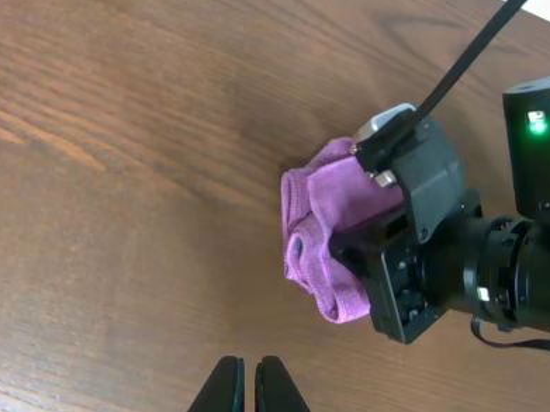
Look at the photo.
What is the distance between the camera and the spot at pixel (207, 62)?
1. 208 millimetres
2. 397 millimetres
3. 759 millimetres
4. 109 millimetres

2

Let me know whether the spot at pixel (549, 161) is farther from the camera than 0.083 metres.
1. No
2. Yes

2

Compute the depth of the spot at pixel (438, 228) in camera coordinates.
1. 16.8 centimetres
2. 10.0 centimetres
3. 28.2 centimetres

3

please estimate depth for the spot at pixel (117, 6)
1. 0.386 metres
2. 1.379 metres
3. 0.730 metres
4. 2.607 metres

1

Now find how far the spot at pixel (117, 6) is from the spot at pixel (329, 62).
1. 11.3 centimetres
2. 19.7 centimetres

2

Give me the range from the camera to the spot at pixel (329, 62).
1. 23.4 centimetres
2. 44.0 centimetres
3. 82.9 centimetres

2

